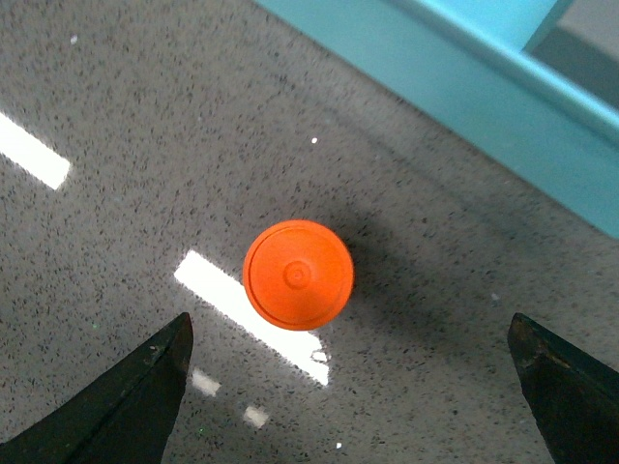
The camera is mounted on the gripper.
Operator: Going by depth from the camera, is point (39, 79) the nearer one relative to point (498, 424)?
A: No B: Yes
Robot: A
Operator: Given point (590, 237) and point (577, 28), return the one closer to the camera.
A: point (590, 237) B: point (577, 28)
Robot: B
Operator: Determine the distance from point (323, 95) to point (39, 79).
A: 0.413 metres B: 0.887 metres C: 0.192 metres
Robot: C
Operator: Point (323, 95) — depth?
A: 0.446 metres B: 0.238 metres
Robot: B
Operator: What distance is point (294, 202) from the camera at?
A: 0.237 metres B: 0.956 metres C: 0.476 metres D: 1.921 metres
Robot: A
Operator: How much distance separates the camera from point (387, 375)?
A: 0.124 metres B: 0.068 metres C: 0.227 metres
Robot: C
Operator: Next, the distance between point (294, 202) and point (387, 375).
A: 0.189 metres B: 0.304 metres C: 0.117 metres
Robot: C
